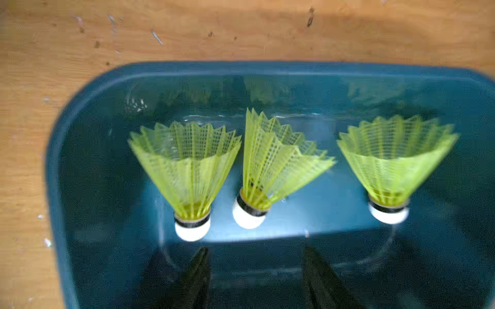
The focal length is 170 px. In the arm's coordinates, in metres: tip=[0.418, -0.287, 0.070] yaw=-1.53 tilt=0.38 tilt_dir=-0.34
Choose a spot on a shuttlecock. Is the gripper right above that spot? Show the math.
Shuttlecock: pixel (372, 144)
Where the gripper would land: (245, 225)
Error right in the picture ≈ 0.105 m
Error up in the picture ≈ 0.053 m
Picture right, in the arm's axes = (cos(yaw), sin(yaw)) = (cos(-1.53), sin(-1.53)) = (0.041, -0.999)
Picture up, in the arm's axes = (-sin(yaw), cos(yaw)) = (0.999, 0.041)
Move = error right · picture right + error up · picture up = 0.105 · (0.041, -0.999) + 0.053 · (0.999, 0.041) = (0.057, -0.103) m
Goal = tip + move = (0.418, -0.287) + (0.057, -0.103) = (0.475, -0.390) m
Length of the move = √(0.057² + (-0.103)²) = 0.118 m
Lined up (within 0.02 m)? 0.118 ≥ 0.02, so no
